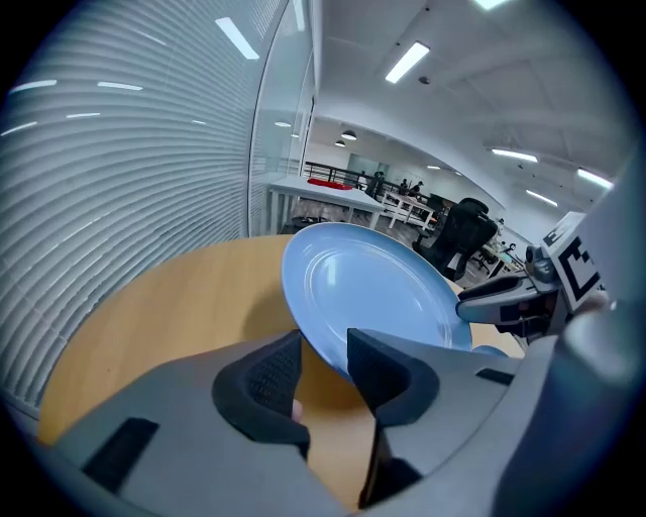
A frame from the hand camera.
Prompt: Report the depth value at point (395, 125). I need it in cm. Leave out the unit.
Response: 307.1

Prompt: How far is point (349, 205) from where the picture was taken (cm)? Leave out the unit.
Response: 126.5

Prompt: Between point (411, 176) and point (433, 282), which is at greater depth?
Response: point (411, 176)

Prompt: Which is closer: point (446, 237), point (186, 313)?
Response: point (186, 313)

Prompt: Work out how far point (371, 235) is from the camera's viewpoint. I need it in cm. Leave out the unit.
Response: 21.3

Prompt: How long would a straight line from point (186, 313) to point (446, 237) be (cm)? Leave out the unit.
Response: 159.5

